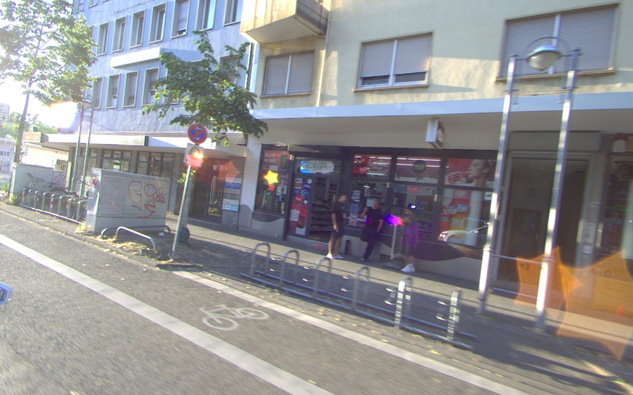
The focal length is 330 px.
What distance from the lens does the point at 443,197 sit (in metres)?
8.74

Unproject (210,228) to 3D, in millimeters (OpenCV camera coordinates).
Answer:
(-4057, 807, 12300)

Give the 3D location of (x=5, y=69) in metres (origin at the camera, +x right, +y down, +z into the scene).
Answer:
(-11.42, -4.83, 11.89)

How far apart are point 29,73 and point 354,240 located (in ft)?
46.8

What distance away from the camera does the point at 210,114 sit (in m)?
7.48

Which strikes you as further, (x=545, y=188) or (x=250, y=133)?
(x=545, y=188)

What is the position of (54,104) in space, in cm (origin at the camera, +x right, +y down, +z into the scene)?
(-1069, -400, 1320)

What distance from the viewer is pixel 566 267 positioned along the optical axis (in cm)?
933

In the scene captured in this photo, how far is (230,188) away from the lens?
12.8 meters

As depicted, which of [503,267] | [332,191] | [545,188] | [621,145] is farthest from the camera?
[332,191]

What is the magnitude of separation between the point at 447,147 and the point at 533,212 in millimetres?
6459

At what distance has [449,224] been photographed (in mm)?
8740

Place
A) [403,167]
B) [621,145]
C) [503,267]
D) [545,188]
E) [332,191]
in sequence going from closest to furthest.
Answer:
1. [621,145]
2. [403,167]
3. [503,267]
4. [545,188]
5. [332,191]

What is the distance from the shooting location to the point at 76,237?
7.93m

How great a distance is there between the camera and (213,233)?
1119cm

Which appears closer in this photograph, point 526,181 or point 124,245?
point 124,245

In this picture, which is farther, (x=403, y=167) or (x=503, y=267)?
(x=503, y=267)

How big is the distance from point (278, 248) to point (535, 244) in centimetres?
990

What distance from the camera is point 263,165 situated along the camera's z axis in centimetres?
1205

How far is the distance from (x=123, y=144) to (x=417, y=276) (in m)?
13.0

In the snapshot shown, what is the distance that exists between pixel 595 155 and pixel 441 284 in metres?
4.27

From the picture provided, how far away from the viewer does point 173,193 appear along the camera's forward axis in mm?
14721

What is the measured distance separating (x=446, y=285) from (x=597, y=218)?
11.4 feet
